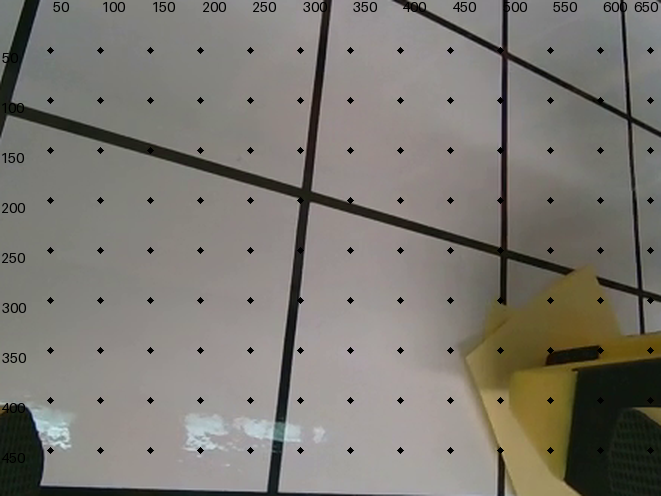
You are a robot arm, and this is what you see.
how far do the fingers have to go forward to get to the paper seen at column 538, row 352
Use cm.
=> 13.5 cm
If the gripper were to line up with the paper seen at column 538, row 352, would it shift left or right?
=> Right
